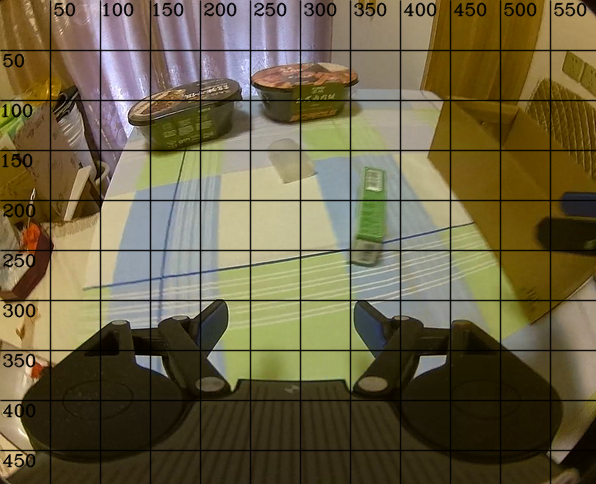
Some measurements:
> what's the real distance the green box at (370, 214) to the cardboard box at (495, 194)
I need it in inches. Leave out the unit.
7.5
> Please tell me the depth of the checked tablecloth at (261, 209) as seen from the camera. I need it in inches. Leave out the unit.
14.5
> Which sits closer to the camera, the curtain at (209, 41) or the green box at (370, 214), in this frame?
green box
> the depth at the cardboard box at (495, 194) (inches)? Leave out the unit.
11.5
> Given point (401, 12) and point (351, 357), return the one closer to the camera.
point (351, 357)
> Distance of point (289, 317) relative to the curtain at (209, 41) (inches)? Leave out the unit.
54.6
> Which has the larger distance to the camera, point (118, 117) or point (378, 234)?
point (118, 117)
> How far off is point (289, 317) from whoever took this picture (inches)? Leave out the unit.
10.8
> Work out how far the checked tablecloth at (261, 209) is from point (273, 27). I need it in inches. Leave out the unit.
48.9
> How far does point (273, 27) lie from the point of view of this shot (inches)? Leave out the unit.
43.0
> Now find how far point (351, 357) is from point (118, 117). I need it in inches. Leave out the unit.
62.7
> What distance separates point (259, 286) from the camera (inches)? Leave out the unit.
11.8
